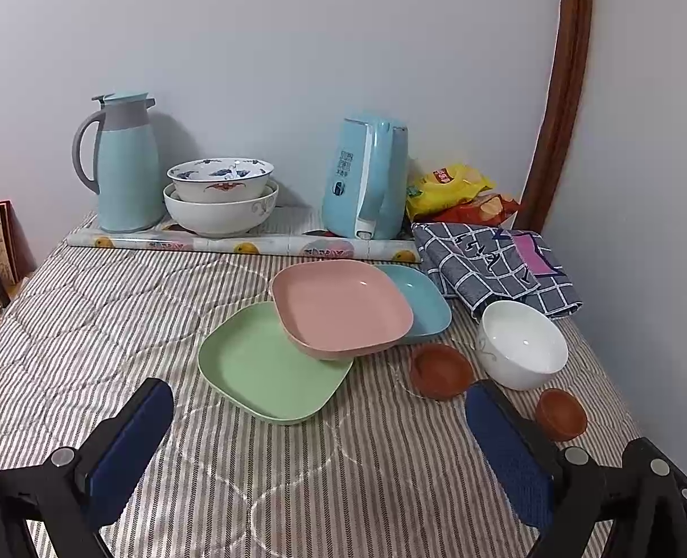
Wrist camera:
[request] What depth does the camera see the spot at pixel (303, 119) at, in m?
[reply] 0.61 meters
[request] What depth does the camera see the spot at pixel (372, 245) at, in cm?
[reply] 54 centimeters
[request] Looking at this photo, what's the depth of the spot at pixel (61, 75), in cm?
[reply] 44 centimeters
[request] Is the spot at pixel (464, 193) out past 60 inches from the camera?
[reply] no
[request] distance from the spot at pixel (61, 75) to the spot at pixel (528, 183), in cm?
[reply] 107 centimeters
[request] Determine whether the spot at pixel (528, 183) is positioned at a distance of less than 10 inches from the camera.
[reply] no
